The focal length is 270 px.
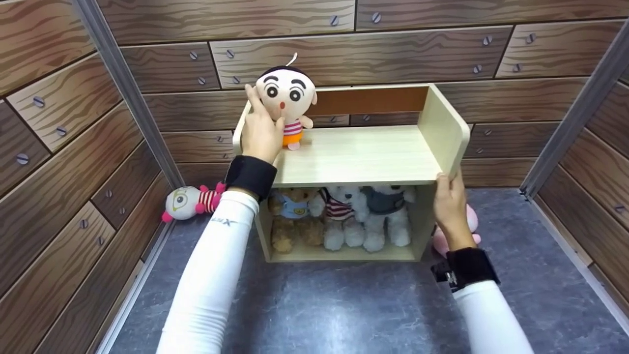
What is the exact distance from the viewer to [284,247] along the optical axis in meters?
0.71

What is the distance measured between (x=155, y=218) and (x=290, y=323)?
550mm

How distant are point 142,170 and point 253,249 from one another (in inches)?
16.15

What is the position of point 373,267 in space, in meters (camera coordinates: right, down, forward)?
(0.181, 0.252, 0.697)

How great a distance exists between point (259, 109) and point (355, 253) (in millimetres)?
465

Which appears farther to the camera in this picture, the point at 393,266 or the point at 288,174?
the point at 393,266

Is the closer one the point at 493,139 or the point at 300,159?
the point at 300,159

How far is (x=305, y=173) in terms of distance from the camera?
548 millimetres

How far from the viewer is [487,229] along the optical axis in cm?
76.0

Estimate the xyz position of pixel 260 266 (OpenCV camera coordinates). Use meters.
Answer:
(-0.117, 0.255, 0.717)

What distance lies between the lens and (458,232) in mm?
461

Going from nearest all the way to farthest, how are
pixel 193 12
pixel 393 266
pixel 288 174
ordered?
pixel 288 174
pixel 193 12
pixel 393 266

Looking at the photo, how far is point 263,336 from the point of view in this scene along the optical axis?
591 millimetres

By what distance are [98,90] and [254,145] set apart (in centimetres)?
49.8

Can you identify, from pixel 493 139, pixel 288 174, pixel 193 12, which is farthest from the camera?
pixel 493 139

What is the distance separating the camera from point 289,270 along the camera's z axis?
0.70 metres

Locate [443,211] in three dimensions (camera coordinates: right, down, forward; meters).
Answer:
(0.250, 0.073, 0.480)

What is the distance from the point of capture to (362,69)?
0.67 m

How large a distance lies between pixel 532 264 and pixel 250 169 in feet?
2.48

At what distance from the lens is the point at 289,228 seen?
2.411 feet

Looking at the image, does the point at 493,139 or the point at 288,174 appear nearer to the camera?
the point at 288,174

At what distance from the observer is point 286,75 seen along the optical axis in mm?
505

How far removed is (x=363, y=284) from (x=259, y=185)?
16.83 inches
